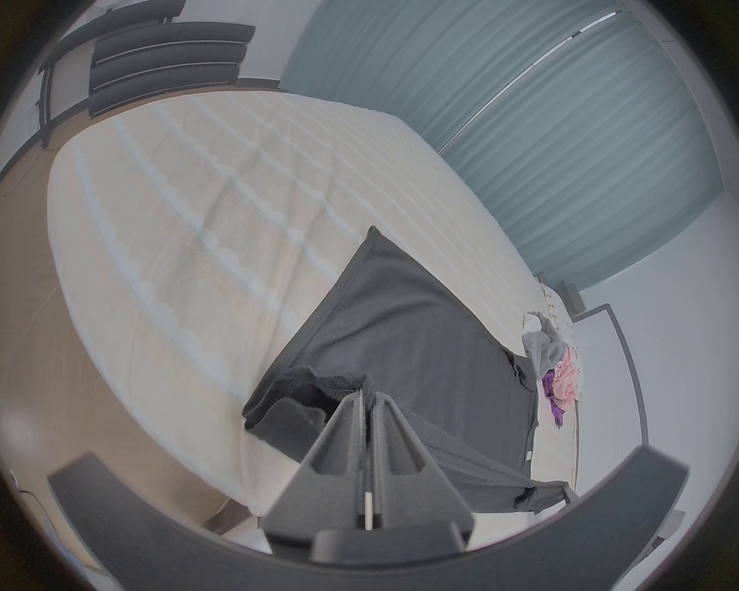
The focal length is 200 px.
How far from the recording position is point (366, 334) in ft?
0.70

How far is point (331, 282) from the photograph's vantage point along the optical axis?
22.2 cm

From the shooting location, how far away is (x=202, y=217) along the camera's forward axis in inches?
6.26

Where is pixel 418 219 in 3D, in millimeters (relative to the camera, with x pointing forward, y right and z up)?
(416, 110, 167)

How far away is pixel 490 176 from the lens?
1097mm

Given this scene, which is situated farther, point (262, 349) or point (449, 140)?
point (449, 140)

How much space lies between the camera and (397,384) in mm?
208

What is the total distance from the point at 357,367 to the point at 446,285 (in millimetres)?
248

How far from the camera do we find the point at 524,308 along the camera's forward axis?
2.168 ft

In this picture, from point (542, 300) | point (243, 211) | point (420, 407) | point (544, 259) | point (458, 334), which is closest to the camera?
point (243, 211)

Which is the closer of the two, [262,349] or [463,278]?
[262,349]

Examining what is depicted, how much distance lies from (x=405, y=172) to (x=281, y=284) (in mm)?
512

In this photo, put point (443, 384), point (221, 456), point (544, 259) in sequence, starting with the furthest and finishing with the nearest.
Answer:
point (544, 259)
point (443, 384)
point (221, 456)

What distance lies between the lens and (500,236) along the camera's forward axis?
94.1 centimetres

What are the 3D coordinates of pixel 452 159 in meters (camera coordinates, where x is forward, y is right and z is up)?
(1.150, 0.573, 0.937)

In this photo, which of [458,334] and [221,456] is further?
[458,334]

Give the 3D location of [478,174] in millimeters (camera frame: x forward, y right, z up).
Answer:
(1129, 747, 827)

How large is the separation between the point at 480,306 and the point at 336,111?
2.341 feet

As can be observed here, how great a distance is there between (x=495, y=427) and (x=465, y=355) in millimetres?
152

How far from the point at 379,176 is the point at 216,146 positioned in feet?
1.06

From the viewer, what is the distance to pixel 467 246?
0.52 metres

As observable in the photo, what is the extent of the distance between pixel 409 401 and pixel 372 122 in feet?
2.92

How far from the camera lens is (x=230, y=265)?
16.3 centimetres
